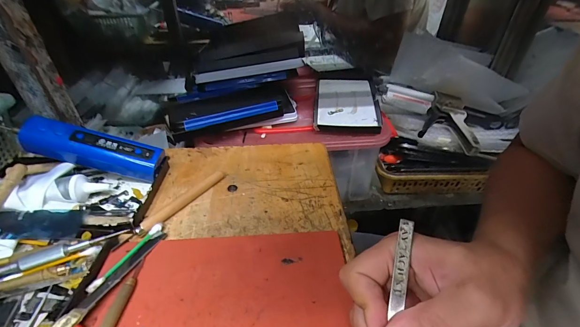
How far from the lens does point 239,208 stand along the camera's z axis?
0.972 feet

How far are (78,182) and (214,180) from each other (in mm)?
129

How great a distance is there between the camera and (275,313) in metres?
0.21

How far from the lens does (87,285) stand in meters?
0.22

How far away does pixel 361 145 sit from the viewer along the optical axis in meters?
0.44

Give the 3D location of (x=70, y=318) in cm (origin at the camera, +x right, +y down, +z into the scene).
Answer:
(-14.7, 10.4, 19.5)

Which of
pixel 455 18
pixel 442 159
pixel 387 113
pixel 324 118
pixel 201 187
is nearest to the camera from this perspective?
pixel 201 187

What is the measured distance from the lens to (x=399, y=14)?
0.68 metres

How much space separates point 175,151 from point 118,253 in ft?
0.50

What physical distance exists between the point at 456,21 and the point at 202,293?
31.82 inches

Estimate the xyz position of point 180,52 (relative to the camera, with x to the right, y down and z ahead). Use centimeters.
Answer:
(-24.5, -24.8, 65.4)

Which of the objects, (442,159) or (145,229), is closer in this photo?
(145,229)

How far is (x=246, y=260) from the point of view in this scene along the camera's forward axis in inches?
9.58

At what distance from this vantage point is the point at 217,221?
0.28 meters

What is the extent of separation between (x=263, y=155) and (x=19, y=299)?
251mm

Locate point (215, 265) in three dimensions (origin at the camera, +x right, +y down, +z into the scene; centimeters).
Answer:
(-6.2, 8.4, 24.1)

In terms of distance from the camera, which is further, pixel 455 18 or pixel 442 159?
pixel 455 18

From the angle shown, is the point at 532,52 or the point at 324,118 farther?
the point at 532,52

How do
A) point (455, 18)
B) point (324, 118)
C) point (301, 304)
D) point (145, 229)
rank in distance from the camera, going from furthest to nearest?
point (455, 18) > point (324, 118) > point (145, 229) > point (301, 304)

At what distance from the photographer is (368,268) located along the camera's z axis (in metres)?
0.18

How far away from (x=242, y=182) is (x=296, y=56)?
0.782 feet

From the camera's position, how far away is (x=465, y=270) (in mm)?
176

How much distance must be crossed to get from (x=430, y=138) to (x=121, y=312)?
1.732ft
